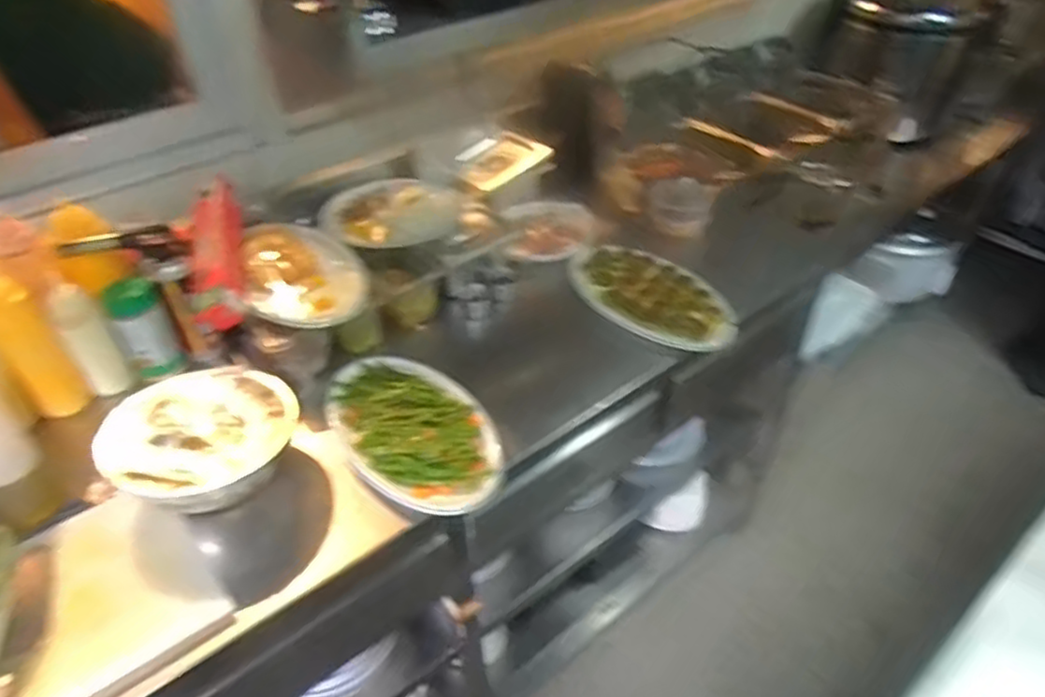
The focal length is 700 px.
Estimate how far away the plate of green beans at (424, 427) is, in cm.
100.5
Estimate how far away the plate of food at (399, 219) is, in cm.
129.3
